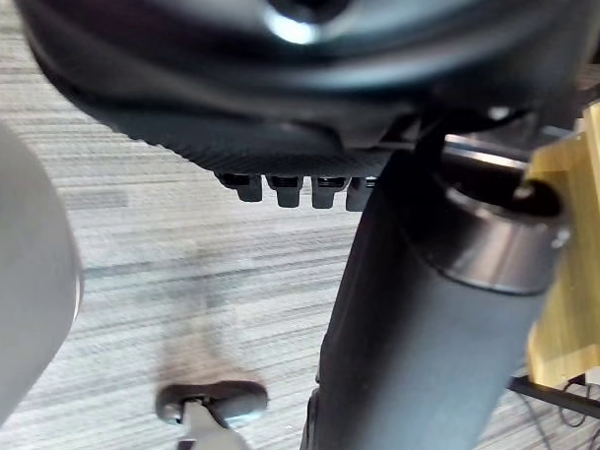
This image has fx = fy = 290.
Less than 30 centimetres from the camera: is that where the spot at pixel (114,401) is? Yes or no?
No.
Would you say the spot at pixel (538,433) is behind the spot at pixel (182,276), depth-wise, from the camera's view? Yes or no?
Yes.
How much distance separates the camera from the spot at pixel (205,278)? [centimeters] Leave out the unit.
53.8
